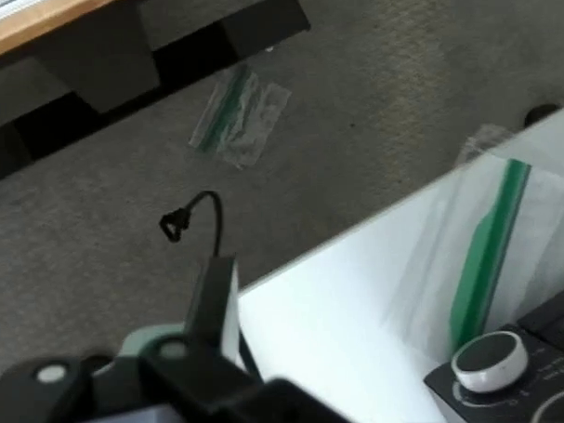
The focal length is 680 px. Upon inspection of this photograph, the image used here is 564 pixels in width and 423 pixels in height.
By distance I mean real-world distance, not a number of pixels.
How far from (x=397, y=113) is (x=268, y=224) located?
317 mm

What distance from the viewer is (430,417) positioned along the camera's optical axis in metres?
0.463

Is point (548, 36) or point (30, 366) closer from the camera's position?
point (30, 366)

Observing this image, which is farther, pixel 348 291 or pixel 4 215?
pixel 4 215

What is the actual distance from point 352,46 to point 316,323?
0.892 m

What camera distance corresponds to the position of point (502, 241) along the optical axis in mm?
472

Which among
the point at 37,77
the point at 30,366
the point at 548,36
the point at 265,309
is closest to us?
the point at 30,366

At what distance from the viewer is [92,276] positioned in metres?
1.207

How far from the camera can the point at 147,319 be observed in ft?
4.010

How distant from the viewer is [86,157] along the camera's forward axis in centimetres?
119.7

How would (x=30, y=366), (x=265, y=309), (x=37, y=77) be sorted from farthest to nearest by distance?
(x=37, y=77) > (x=265, y=309) > (x=30, y=366)

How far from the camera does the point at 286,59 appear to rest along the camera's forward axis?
48.74 inches

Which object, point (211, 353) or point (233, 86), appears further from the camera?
point (233, 86)

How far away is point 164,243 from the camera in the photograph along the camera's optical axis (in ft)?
4.008

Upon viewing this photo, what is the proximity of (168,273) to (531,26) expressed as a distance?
2.727ft

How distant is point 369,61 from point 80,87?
2.064ft

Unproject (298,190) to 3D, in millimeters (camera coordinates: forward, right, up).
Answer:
(1252, 31, 39)

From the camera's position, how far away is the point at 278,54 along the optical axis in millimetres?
1235

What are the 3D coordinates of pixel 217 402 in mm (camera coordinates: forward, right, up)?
(96, -9, -27)

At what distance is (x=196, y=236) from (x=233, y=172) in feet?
0.438

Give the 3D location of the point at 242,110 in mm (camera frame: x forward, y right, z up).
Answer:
(1232, -71, 183)

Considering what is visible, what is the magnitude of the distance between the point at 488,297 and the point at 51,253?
907 mm

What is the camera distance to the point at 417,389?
1.519 feet
